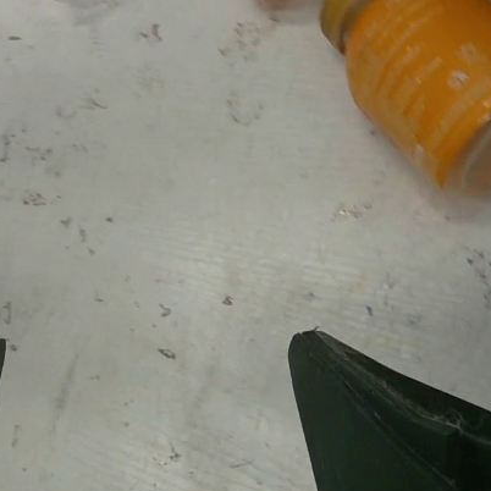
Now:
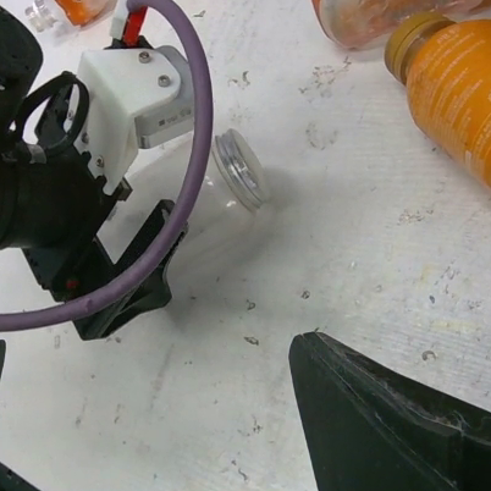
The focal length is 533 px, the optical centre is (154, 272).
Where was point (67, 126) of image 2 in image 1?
moved
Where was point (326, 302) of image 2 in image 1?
[251, 310]
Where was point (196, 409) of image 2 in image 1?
[105, 433]
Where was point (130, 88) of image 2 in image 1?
moved
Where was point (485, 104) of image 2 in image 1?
[444, 90]
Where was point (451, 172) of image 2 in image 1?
[392, 161]
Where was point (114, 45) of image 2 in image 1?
moved
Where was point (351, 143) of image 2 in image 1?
[279, 120]
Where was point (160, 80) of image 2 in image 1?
moved
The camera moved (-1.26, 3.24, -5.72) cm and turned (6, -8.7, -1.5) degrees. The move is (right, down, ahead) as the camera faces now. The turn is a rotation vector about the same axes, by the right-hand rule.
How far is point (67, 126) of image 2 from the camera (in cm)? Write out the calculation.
Match in image 1: it moved, so can't triangulate
Estimated depth ≈ 28.2 cm
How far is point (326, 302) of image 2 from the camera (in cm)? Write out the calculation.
Match in image 1: (251, 310)
Lens distortion: small
With the camera's turn undone = (251, 310) rotated by (-6, 8.7, 1.5) degrees = (338, 373)
Parallax in y = 373 - 302 = 71 px
Pixels from centre = 373 - 272 = 101 px
Depth = (focal length * move down - pixels from centre * move ahead) / parallax = (533 * 3.24 - 101 * (-5.72)) / 71 = (1726.92 - (-577.72)) / 71 = 2304.64 / 71 = 32.5 cm
